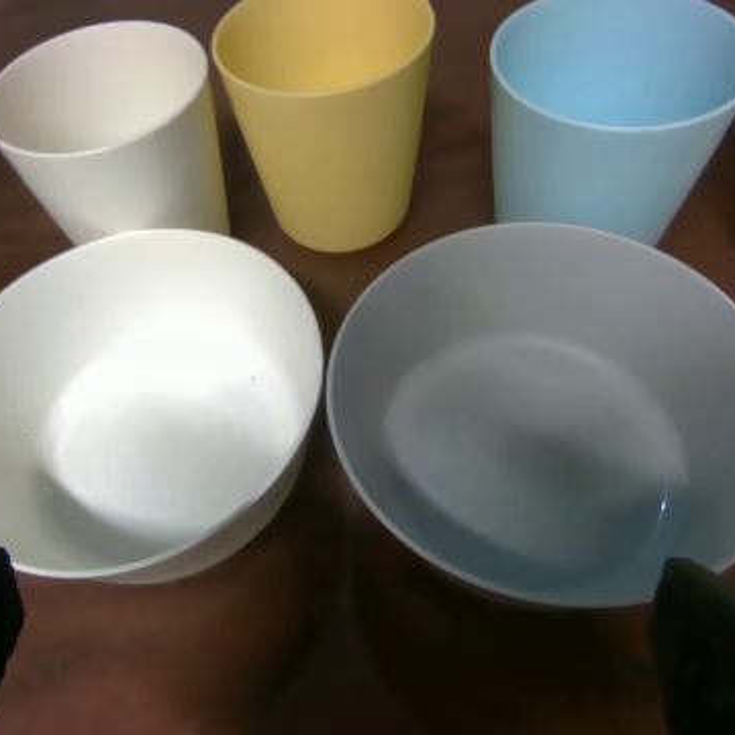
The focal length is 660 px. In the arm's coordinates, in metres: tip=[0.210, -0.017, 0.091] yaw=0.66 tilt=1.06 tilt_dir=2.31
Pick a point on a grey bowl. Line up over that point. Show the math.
Grey bowl: pixel (560, 407)
Where the gripper would land: (377, 720)
Gap right in the image: about 0.065 m
Gap up in the image: about 0.094 m
Image right, in the arm's axes = (cos(yaw), sin(yaw)) = (cos(0.66), sin(0.66)) = (0.790, 0.613)
Image up, in the arm's axes = (-sin(yaw), cos(yaw)) = (-0.613, 0.790)
Move = gap right * image right + gap up * image up = 0.065 * (0.790, 0.613) + 0.094 * (-0.613, 0.790) = (-0.006, 0.114) m
Target = tip + move = (0.210, -0.017) + (-0.006, 0.114) = (0.204, 0.097) m
Distance to move = sqrt((-0.006)^2 + 0.114^2) = 0.114 m
Already lined up (within 0.02 m)? 0.114 >= 0.02, so no
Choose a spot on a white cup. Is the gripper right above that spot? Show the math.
White cup: pixel (96, 105)
Where the gripper would land: (377, 720)
Gap right in the image: about -0.096 m
Gap up in the image: about 0.201 m
Image right, in the arm's axes = (cos(yaw), sin(yaw)) = (cos(0.66), sin(0.66)) = (0.790, 0.613)
Image up, in the arm's axes = (-sin(yaw), cos(yaw)) = (-0.613, 0.790)
Move = gap right * image right + gap up * image up = -0.096 * (0.790, 0.613) + 0.201 * (-0.613, 0.790) = (-0.199, 0.100) m
Target = tip + move = (0.210, -0.017) + (-0.199, 0.100) = (0.011, 0.083) m
Distance to move = sqrt((-0.199)^2 + 0.100^2) = 0.223 m
Lined up (within 0.02 m)? 0.223 >= 0.02, so no
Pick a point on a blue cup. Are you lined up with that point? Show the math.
Blue cup: pixel (623, 72)
Where the gripper would land: (377, 720)
Gap right in the image: about 0.098 m
Gap up in the image: about 0.193 m
Image right, in the arm's axes = (cos(yaw), sin(yaw)) = (cos(0.66), sin(0.66)) = (0.790, 0.613)
Image up, in the arm's axes = (-sin(yaw), cos(yaw)) = (-0.613, 0.790)
Move = gap right * image right + gap up * image up = 0.098 * (0.790, 0.613) + 0.193 * (-0.613, 0.790) = (-0.041, 0.213) m
Target = tip + move = (0.210, -0.017) + (-0.041, 0.213) = (0.169, 0.196) m
Distance to move = sqrt((-0.041)^2 + 0.213^2) = 0.217 m
Lined up (within 0.02 m)? 0.217 >= 0.02, so no
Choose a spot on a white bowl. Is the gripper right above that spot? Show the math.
White bowl: pixel (129, 384)
Where the gripper would land: (377, 720)
Gap right in the image: about -0.089 m
Gap up in the image: about 0.113 m
Image right, in the arm's axes = (cos(yaw), sin(yaw)) = (cos(0.66), sin(0.66)) = (0.790, 0.613)
Image up, in the arm's axes = (-sin(yaw), cos(yaw)) = (-0.613, 0.790)
Move = gap right * image right + gap up * image up = -0.089 * (0.790, 0.613) + 0.113 * (-0.613, 0.790) = (-0.140, 0.035) m
Target = tip + move = (0.210, -0.017) + (-0.140, 0.035) = (0.070, 0.018) m
Distance to move = sqrt((-0.140)^2 + 0.035^2) = 0.144 m
Lined up (within 0.02 m)? 0.144 >= 0.02, so no
